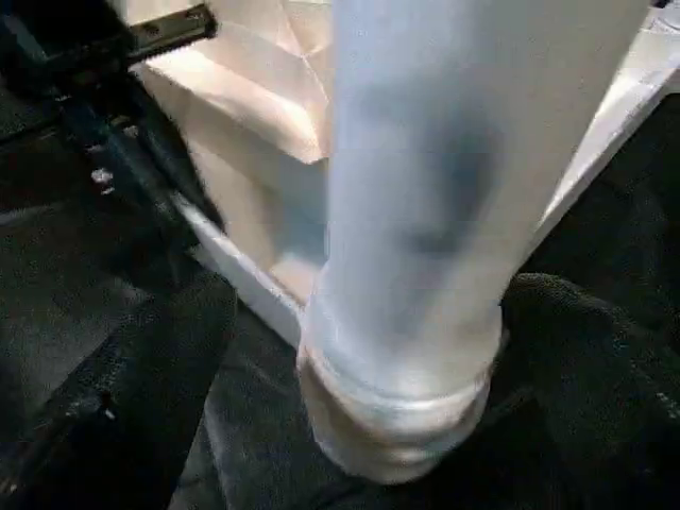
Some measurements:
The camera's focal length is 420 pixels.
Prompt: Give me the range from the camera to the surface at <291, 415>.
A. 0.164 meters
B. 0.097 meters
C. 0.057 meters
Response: A

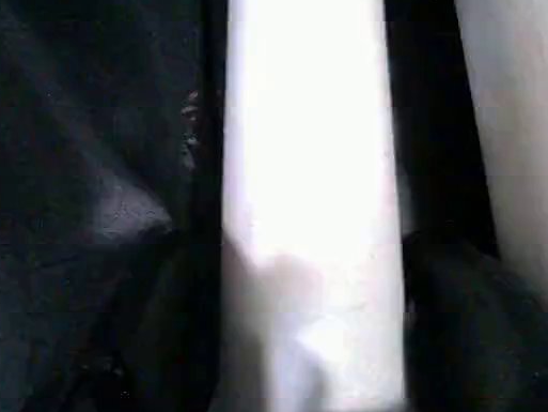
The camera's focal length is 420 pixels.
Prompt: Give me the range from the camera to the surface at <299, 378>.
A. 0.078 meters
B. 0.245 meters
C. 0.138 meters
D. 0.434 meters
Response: A

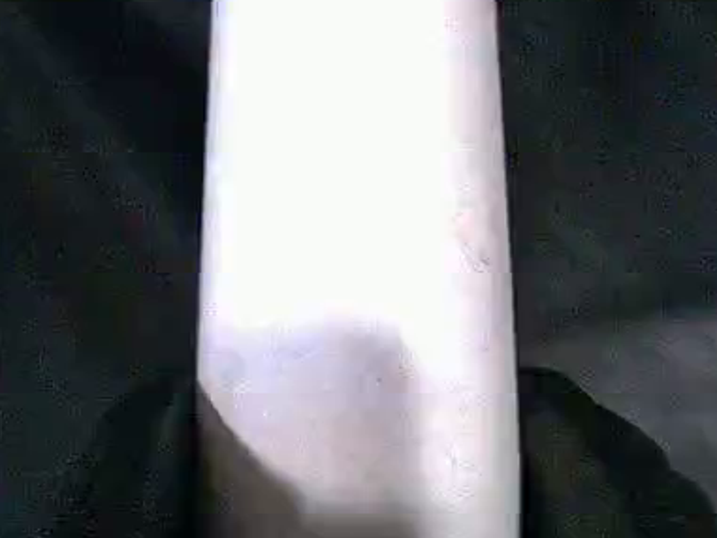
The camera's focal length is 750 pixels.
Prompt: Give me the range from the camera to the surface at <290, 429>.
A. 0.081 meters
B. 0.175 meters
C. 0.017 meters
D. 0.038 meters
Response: A

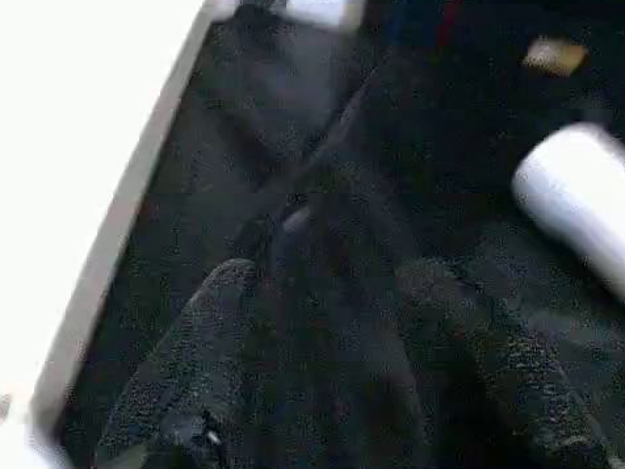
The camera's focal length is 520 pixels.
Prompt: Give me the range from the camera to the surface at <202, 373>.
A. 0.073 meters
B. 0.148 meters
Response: A

